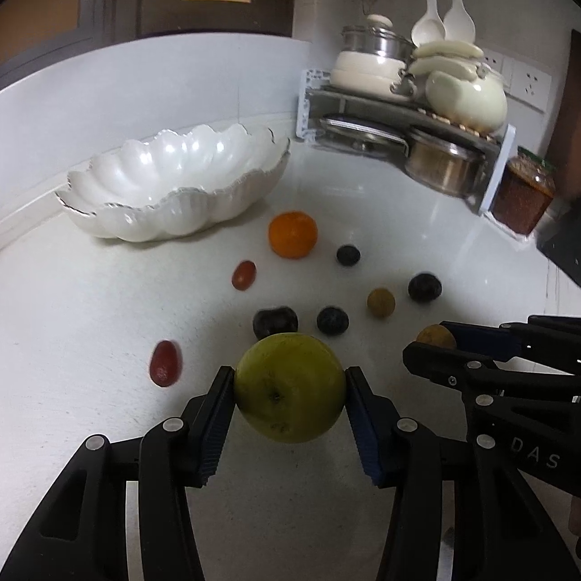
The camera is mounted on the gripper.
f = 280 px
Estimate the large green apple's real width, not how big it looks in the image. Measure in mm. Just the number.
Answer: 44
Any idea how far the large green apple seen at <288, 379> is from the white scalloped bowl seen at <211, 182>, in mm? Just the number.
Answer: 327
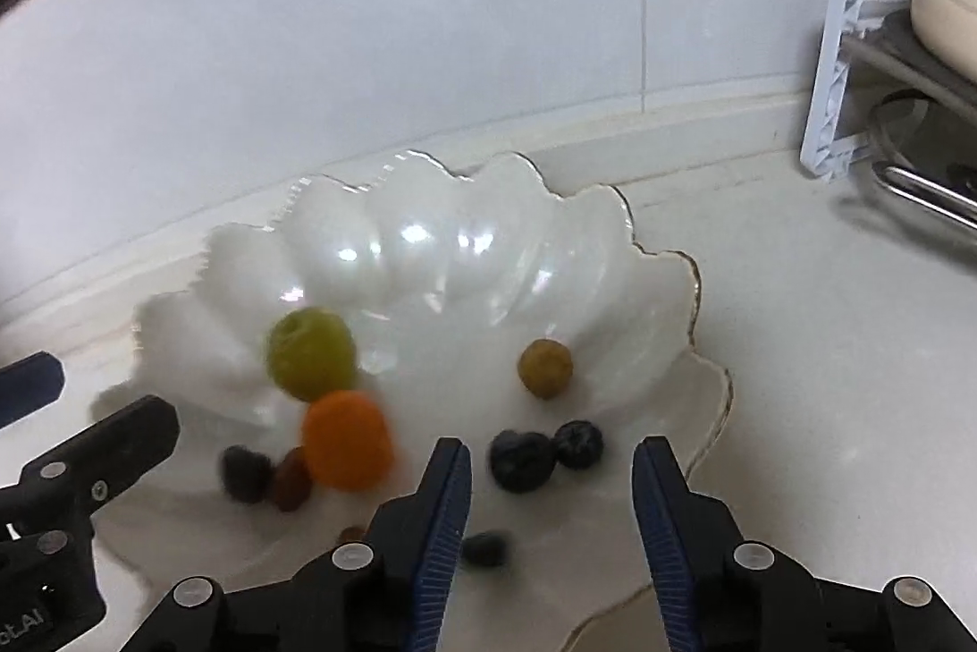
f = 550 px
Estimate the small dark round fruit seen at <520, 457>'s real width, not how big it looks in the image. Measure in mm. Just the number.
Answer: 27
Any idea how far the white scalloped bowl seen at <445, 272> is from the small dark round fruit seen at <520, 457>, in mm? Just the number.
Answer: 132
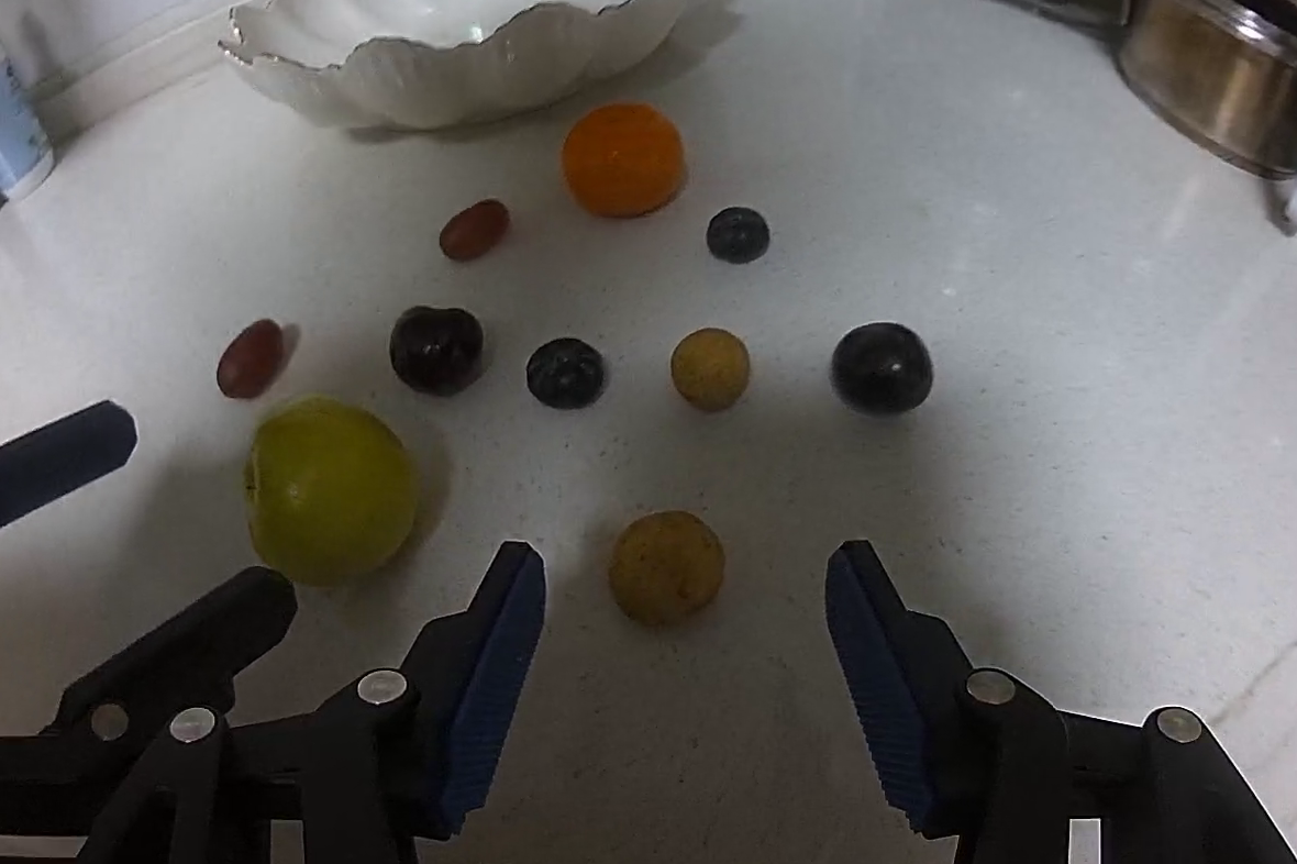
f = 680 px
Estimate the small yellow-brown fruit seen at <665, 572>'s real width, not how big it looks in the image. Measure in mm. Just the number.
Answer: 28
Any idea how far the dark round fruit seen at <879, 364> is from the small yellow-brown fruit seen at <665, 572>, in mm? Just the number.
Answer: 82
